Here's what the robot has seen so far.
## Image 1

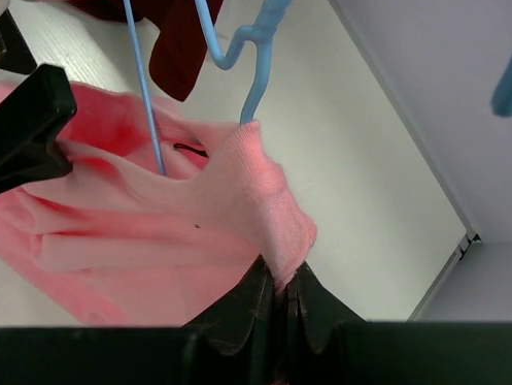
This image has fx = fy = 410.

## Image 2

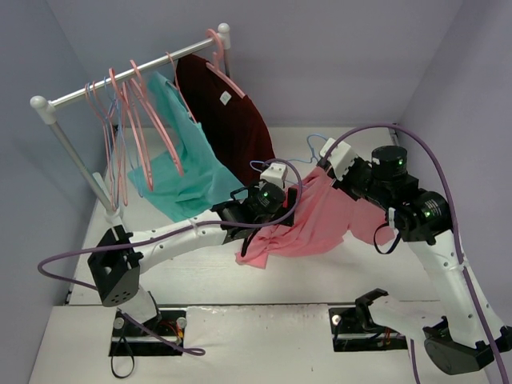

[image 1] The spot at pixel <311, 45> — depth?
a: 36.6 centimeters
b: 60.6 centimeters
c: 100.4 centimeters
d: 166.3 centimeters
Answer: b
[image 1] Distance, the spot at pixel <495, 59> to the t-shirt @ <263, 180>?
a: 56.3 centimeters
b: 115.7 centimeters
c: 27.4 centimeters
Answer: a
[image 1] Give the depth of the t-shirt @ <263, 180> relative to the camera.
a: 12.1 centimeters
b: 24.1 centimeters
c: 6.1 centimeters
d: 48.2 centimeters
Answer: a
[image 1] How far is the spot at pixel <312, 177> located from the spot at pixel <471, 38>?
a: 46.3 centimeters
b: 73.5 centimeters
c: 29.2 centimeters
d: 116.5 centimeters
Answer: c
